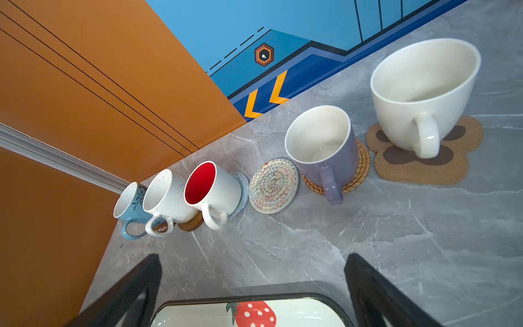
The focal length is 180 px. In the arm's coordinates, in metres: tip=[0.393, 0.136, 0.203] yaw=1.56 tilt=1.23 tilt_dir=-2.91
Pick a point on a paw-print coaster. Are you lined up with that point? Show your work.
Paw-print coaster: at (398, 166)
Spot straight below the gripper: (343, 293)
Gap right in the picture ≈ 0.111 m
Gap up in the picture ≈ 0.125 m
Picture right, in the arm's axes = (cos(yaw), sin(yaw)) = (cos(1.56), sin(1.56)) = (0.011, 1.000)
Picture up, in the arm's axes = (-sin(yaw), cos(yaw)) = (-1.000, 0.011)
Move = gap right · picture right + gap up · picture up = 0.111 · (0.011, 1.000) + 0.125 · (-1.000, 0.011) = (-0.124, 0.112) m
Target = tip + move = (0.393, 0.136) + (-0.124, 0.112) = (0.269, 0.248) m
Length of the move = √((-0.124)² + 0.112²) = 0.167 m
Lined up (within 0.02 m)? 0.167 ≥ 0.02, so no
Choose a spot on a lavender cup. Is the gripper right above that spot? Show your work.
Lavender cup: at (320, 139)
Spot straight below the gripper: (343, 293)
Gap right in the picture ≈ 0.032 m (measured parallel to the ground, though from here the point appears left of the landing spot)
Gap up in the picture ≈ 0.185 m
Picture right, in the arm's axes = (cos(yaw), sin(yaw)) = (cos(1.56), sin(1.56)) = (0.011, 1.000)
Picture up, in the arm's axes = (-sin(yaw), cos(yaw)) = (-1.000, 0.011)
Move = gap right · picture right + gap up · picture up = 0.032 · (0.011, 1.000) + 0.185 · (-1.000, 0.011) = (-0.185, 0.034) m
Target = tip + move = (0.393, 0.136) + (-0.185, 0.034) = (0.208, 0.170) m
Length of the move = √((-0.185)² + 0.034²) = 0.188 m
Lined up (within 0.02 m)? 0.188 ≥ 0.02, so no
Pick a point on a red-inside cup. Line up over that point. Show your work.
Red-inside cup: at (200, 182)
Spot straight below the gripper: (343, 293)
Gap right in the picture ≈ -0.209 m
Gap up in the picture ≈ 0.182 m
Picture right, in the arm's axes = (cos(yaw), sin(yaw)) = (cos(1.56), sin(1.56)) = (0.011, 1.000)
Picture up, in the arm's axes = (-sin(yaw), cos(yaw)) = (-1.000, 0.011)
Move = gap right · picture right + gap up · picture up = -0.209 · (0.011, 1.000) + 0.182 · (-1.000, 0.011) = (-0.184, -0.207) m
Target = tip + move = (0.393, 0.136) + (-0.184, -0.207) = (0.209, -0.071) m
Length of the move = √((-0.184)² + (-0.207)²) = 0.277 m
Already lined up (within 0.02 m)? 0.277 ≥ 0.02, so no
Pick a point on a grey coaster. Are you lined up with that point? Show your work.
Grey coaster: at (240, 176)
Spot straight below the gripper: (343, 293)
Gap right in the picture ≈ -0.157 m
Gap up in the picture ≈ 0.211 m
Picture right, in the arm's axes = (cos(yaw), sin(yaw)) = (cos(1.56), sin(1.56)) = (0.011, 1.000)
Picture up, in the arm's axes = (-sin(yaw), cos(yaw)) = (-1.000, 0.011)
Move = gap right · picture right + gap up · picture up = -0.157 · (0.011, 1.000) + 0.211 · (-1.000, 0.011) = (-0.213, -0.155) m
Target = tip + move = (0.393, 0.136) + (-0.213, -0.155) = (0.180, -0.019) m
Length of the move = √((-0.213)² + (-0.155)²) = 0.263 m
Lined up (within 0.02 m)? 0.263 ≥ 0.02, so no
